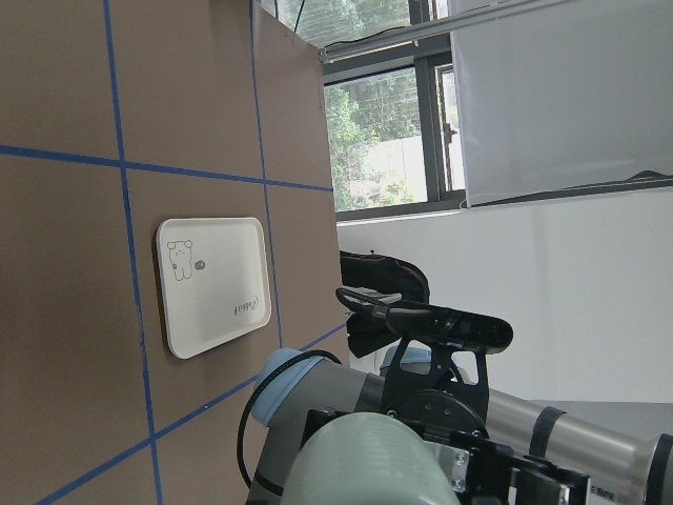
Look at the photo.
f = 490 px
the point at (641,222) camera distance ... 6.8 ft
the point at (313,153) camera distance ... 4.3 ft
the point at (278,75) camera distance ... 3.8 ft
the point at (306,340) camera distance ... 3.9 ft
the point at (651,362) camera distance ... 6.9 ft
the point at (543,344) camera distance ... 7.4 ft
